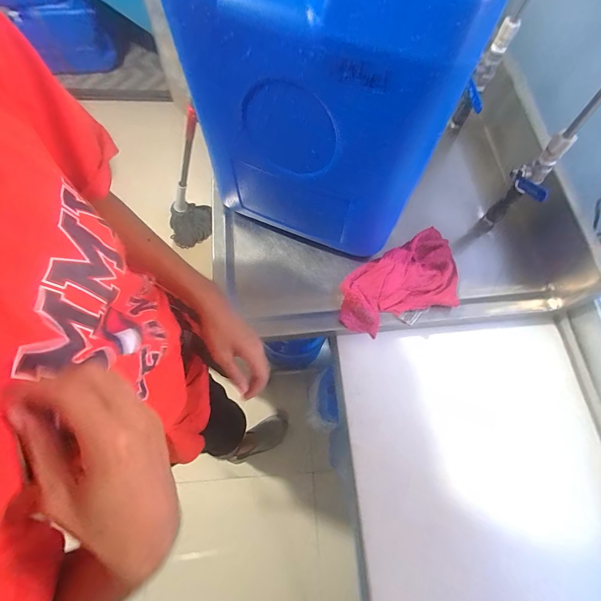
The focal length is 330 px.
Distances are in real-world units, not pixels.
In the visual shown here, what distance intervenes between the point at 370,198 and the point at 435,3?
0.664 ft

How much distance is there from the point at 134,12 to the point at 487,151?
1635 mm

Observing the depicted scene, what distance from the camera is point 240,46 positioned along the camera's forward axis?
0.326 m

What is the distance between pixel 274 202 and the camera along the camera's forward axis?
1.706 ft

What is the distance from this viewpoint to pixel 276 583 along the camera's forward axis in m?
1.225

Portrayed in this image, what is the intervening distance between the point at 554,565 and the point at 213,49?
0.853 meters

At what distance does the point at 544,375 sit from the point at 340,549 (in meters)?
1.006

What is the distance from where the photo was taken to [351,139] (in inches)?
14.42

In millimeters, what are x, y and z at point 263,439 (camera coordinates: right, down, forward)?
(-145, 547, 1290)

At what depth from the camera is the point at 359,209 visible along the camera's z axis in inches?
18.23

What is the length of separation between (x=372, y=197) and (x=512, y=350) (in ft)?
1.417

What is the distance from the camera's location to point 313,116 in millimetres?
356

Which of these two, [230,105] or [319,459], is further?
[319,459]

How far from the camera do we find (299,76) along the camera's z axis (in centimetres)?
32.3

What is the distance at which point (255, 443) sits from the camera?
1280 mm

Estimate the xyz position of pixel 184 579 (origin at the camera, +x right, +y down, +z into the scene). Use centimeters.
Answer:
(-44.9, 108.5, 127.3)

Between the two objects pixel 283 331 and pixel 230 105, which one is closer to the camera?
pixel 230 105

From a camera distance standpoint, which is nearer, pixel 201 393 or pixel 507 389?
pixel 201 393

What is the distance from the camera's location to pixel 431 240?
61.0 centimetres

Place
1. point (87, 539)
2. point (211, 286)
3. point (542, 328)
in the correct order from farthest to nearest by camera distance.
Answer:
point (542, 328) > point (211, 286) > point (87, 539)

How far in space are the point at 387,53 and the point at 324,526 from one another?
1427 millimetres

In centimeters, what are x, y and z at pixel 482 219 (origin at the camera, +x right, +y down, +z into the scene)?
(36.5, -16.2, 65.7)

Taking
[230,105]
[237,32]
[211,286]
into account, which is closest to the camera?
[237,32]
